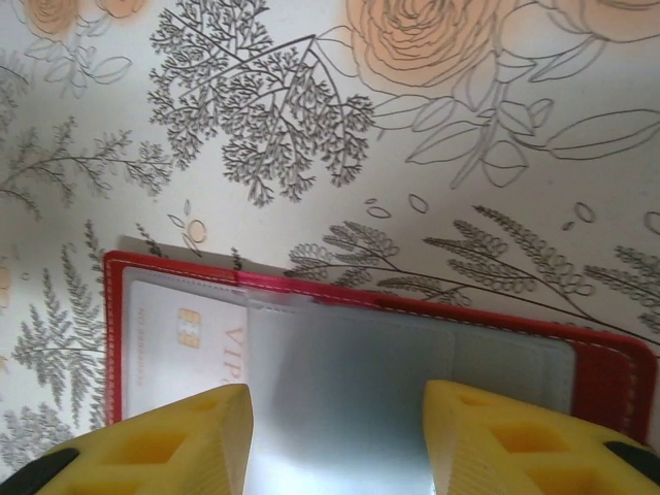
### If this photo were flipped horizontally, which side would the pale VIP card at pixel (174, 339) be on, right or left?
Right

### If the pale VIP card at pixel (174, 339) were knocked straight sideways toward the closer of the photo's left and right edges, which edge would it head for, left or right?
Left

